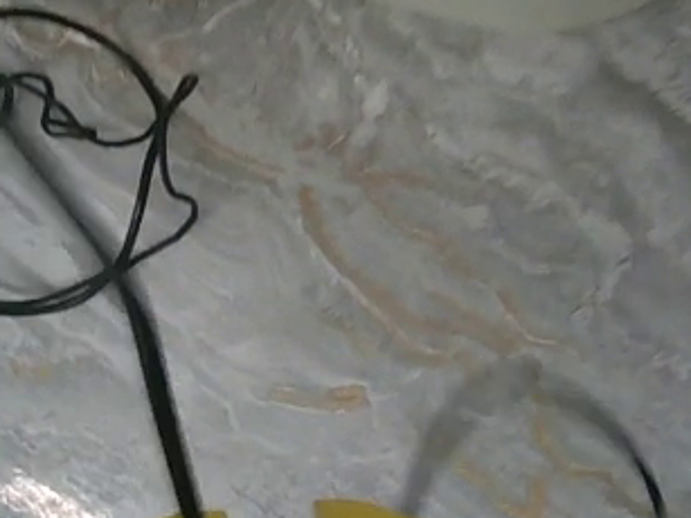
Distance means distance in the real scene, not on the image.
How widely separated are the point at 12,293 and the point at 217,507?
3.15 inches

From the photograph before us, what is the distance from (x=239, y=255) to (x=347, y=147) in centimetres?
3.8

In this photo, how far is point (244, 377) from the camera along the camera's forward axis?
21.5 centimetres

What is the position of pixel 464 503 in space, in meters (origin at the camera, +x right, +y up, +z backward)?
(0.026, -0.054, -0.201)

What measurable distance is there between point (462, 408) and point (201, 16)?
11.6 cm

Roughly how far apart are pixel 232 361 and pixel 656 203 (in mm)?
103

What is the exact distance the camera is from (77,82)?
0.230 m

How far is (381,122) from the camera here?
0.685 feet

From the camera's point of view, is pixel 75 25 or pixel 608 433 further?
pixel 75 25

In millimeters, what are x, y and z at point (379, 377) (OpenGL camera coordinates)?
(7, -27, -207)

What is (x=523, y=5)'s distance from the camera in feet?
0.549

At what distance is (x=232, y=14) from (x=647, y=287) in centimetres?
11.7

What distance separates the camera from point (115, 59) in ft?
0.747

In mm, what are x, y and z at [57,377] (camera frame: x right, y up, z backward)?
(-76, -31, -228)

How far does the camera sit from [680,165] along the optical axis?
7.57 inches

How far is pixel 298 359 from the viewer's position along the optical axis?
0.212 metres

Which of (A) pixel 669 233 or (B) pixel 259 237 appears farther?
(B) pixel 259 237

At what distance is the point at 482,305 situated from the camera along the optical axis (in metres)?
0.202

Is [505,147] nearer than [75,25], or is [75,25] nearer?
[505,147]

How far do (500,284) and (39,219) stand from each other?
12.2 centimetres

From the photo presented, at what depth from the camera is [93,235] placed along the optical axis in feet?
0.745
